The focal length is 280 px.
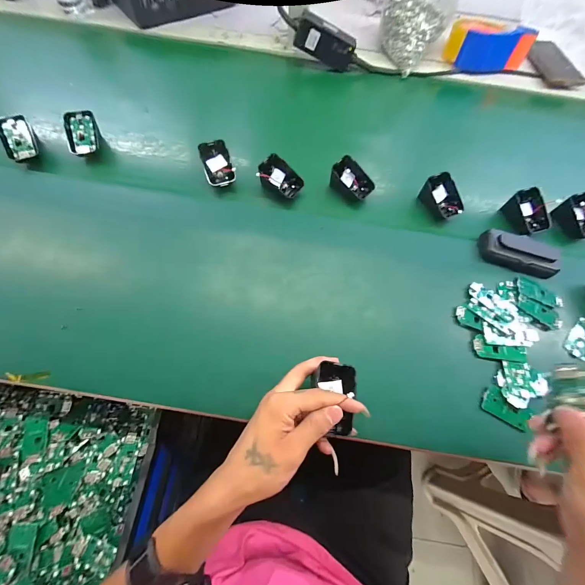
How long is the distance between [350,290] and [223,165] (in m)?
0.280

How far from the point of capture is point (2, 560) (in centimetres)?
33.9

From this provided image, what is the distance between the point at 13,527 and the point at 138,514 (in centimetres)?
16.8

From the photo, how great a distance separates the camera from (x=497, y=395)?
352 millimetres

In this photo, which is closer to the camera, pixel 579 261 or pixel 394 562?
pixel 394 562

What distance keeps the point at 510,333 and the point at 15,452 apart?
0.678 metres

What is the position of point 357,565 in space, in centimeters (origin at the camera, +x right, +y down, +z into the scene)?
(9.6, 40.4, 41.7)

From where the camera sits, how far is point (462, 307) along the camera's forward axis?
386mm

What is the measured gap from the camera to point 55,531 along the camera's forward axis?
14.38 inches

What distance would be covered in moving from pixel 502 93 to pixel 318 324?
0.723 metres

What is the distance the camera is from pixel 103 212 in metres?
0.403

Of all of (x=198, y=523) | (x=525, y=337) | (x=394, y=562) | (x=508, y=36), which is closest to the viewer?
(x=198, y=523)

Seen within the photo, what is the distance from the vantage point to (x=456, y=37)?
0.584 m

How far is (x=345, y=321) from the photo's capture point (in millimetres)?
381

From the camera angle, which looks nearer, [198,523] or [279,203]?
[198,523]

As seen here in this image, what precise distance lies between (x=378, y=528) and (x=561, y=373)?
36.8 centimetres

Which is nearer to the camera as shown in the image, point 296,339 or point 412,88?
point 296,339

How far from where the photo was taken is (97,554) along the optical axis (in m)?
0.346

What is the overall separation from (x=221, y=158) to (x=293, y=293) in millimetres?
248

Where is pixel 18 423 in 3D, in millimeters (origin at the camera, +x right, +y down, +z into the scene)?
(-387, 185, 393)

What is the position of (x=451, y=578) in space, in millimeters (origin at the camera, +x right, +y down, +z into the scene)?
(471, 852, 841)

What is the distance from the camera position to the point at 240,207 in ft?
1.505

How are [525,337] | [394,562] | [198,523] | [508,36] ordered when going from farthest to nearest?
1. [508,36]
2. [394,562]
3. [525,337]
4. [198,523]
